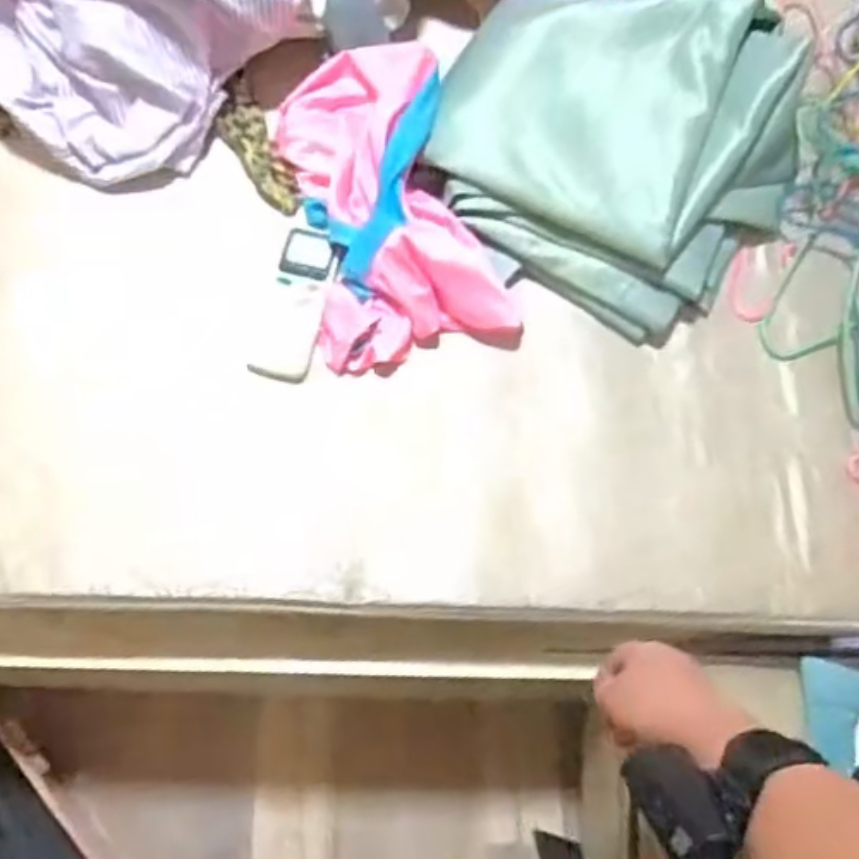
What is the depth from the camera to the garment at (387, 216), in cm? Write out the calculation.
Edges: (335, 54), (398, 365)
Actual size across the line of sight ~ 30.8 cm
Size in the image = sqrt((398 - 335)**2 + (365 - 54)**2) = 317 px
Focal length ~ 970 px
Depth = focal length * actual size / size in the image = 970 * 30.8 / 317 = 94.2 cm
